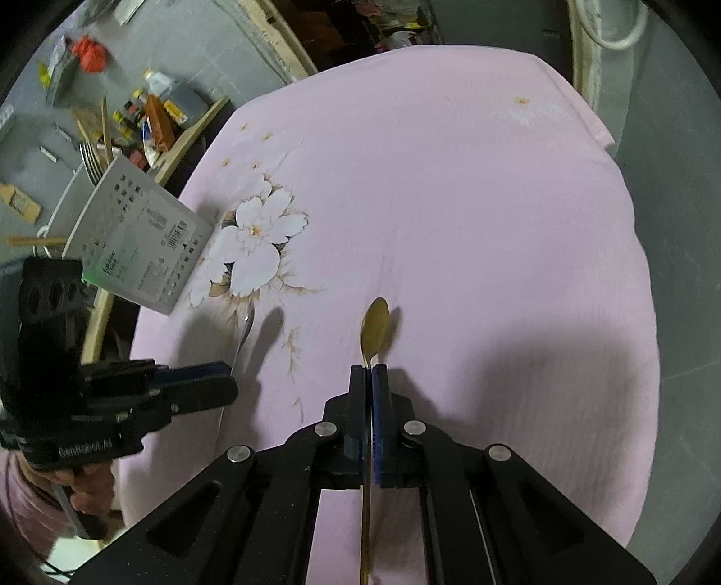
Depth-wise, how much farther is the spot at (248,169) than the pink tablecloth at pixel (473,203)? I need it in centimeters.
11.1 cm
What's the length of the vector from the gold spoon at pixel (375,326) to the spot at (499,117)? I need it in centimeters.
19.1 cm
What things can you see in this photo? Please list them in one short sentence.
I can see spoons on a flowery pink cloth, a white basket holding utensils, black grippers, a hand, and some bottles.
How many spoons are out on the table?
Two spoons
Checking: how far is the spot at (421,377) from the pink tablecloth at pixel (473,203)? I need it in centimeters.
10.3 cm
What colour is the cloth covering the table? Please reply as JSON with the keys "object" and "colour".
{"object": "cloth", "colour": "pink"}
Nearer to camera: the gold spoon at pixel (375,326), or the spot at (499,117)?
The gold spoon at pixel (375,326)
